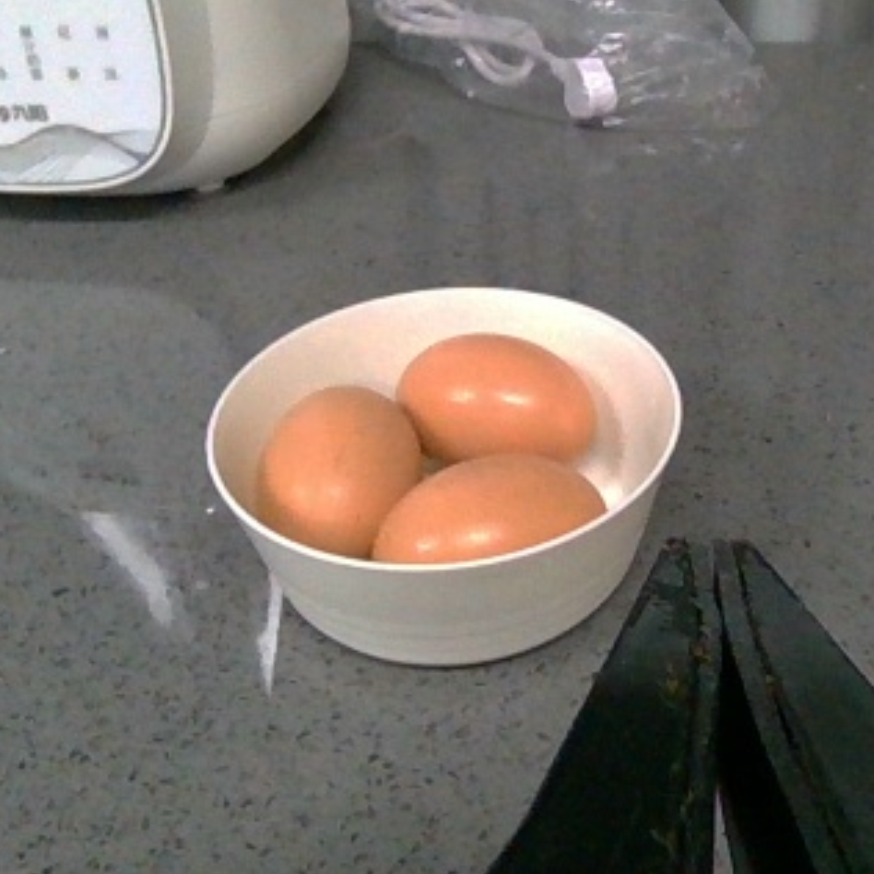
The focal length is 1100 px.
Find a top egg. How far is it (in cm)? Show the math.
Location: (482, 394)
Edge pixels: (399, 396), (590, 396)
Size in pixels = 590 - 399 = 191 px
Real size ≈ 5.2 cm
Distance from the camera = focal length × real size / size in pixels = 1100 × 5.2 / 191 = 29.9 cm
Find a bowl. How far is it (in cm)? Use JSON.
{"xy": [474, 612], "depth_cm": 24.0}
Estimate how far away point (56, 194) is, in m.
0.498
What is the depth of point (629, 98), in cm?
56.0
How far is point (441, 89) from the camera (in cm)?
61.5
